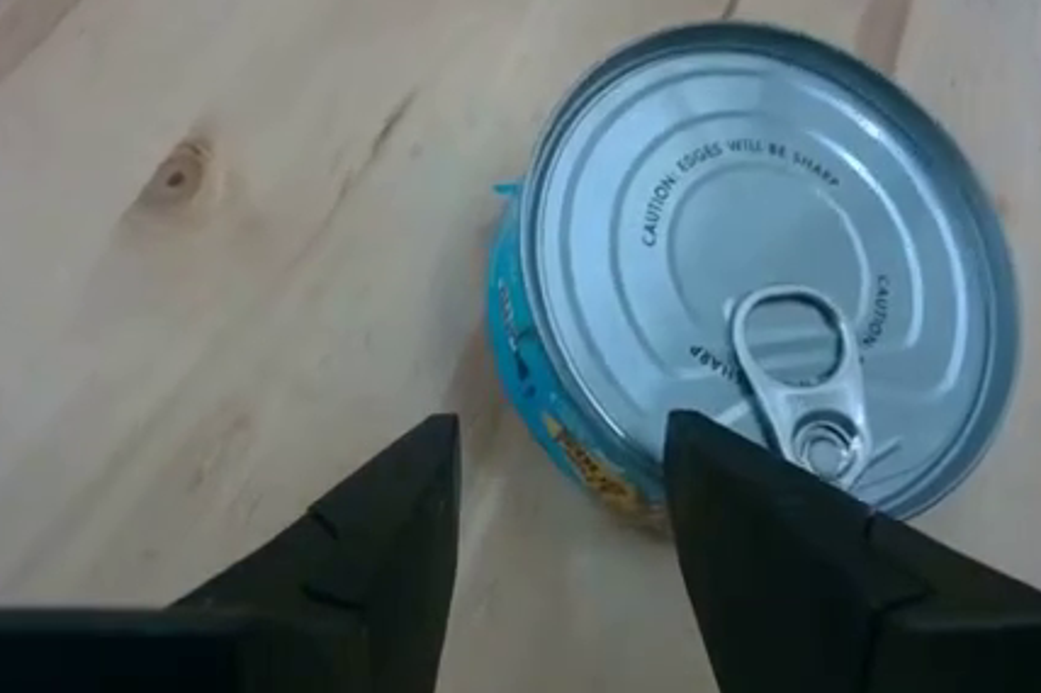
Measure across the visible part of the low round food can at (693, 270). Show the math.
Physical size: about 8.5 cm
Edge pixels: (489, 273), (1010, 267)
Size in the image = sqrt((1010 - 489)^2 + (273 - 267)^2) = 521 px
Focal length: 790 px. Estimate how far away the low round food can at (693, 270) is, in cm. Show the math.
Distance from the camera = focal length * physical size / size in the image = 790 * 8.5 / 521 = 12.9 cm
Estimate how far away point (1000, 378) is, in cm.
12.2
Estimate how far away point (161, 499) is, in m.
0.121
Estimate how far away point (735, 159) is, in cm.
12.6
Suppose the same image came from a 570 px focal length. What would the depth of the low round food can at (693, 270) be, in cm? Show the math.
Distance from the camera = focal length * physical size / size in the image = 570 * 8.5 / 521 = 9.3 cm
